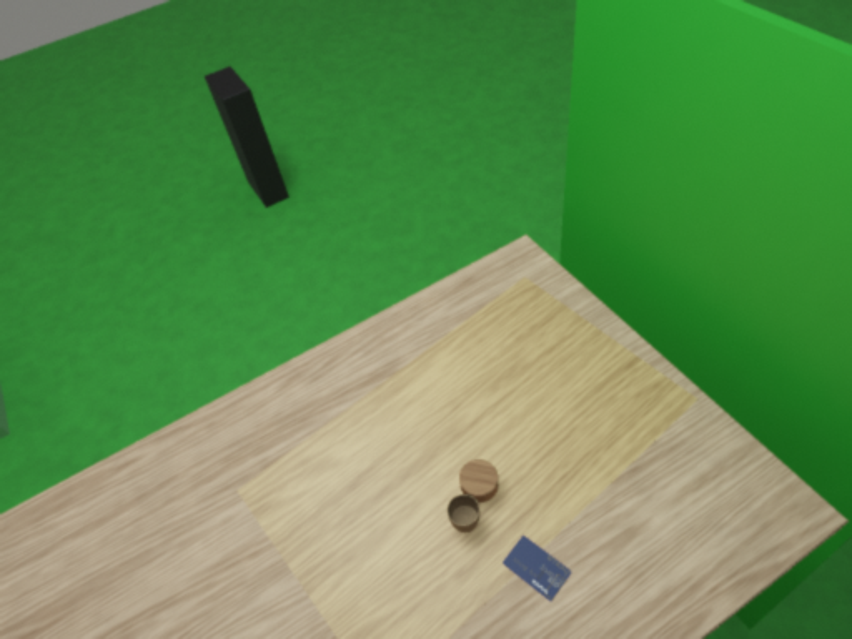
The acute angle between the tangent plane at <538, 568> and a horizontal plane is 0°.
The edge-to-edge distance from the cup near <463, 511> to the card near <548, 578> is 60 mm.
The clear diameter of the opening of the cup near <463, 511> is 47 mm.
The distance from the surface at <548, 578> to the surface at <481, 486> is 158 mm.
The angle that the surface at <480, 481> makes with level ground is 0°.
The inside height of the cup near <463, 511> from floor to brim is 34 mm.
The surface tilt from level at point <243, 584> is 0°.
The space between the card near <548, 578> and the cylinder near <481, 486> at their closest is 72 mm.
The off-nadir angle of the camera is 40°.
